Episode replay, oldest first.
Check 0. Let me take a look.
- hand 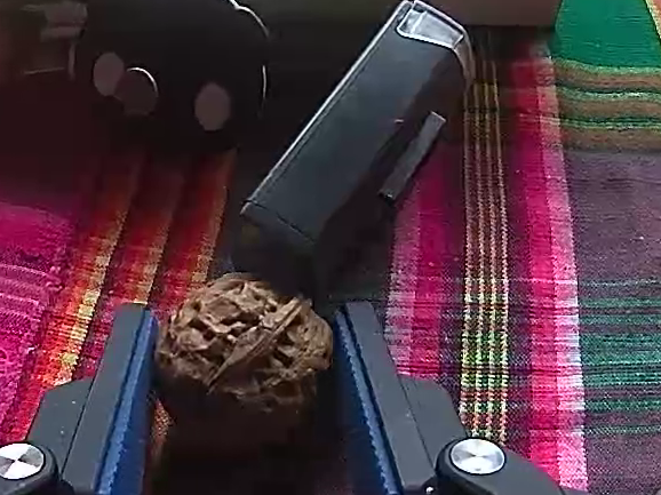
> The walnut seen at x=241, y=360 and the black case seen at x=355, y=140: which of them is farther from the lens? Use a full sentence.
Measured from the camera, the farther of the walnut seen at x=241, y=360 and the black case seen at x=355, y=140 is the black case.
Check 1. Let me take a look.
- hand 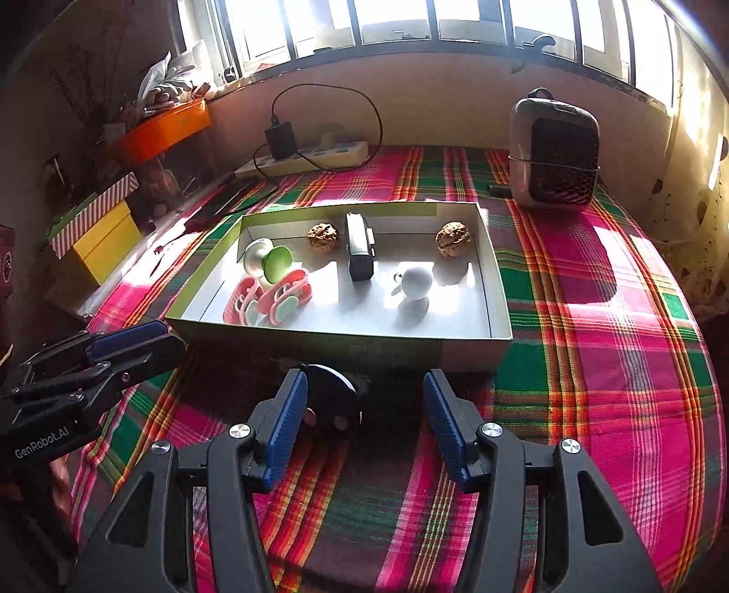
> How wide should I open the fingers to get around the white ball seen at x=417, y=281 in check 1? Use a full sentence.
Measured across, the white ball seen at x=417, y=281 in check 1 comes to 21 millimetres.
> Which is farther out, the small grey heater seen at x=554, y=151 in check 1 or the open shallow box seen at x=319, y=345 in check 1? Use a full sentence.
Between the small grey heater seen at x=554, y=151 in check 1 and the open shallow box seen at x=319, y=345 in check 1, the object deeper in the scene is the small grey heater.
